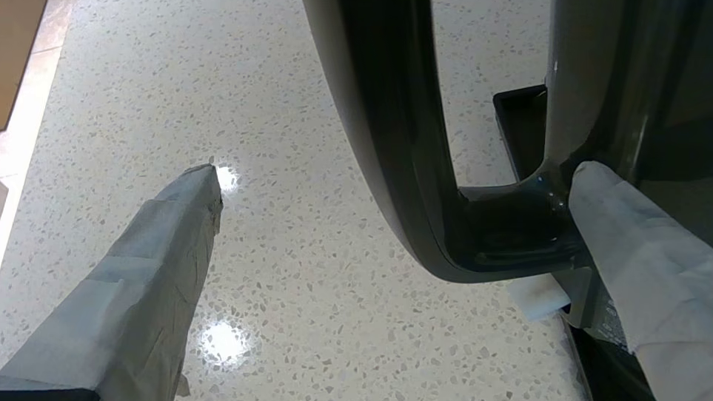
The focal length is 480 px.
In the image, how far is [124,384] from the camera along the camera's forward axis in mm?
80

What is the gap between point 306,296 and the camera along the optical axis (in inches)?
10.39

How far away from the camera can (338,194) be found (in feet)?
0.957

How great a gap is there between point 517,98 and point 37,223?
1.062ft

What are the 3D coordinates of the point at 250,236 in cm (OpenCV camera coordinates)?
(-6.4, 2.2, 28.9)

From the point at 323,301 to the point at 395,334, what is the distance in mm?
43

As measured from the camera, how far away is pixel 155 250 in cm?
10.4

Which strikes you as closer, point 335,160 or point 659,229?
point 659,229

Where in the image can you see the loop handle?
[370, 102]

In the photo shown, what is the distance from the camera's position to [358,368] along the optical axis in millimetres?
240

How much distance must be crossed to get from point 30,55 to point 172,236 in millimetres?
2295

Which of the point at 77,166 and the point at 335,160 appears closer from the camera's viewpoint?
the point at 335,160

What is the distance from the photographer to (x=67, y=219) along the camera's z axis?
324 mm

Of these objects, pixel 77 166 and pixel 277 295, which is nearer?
pixel 277 295

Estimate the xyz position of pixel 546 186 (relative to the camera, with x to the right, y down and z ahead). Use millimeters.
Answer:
(57, -4, 145)

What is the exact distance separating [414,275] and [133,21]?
1.114ft

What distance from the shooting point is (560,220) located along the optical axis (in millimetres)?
140

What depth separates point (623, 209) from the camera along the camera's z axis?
11.4 cm
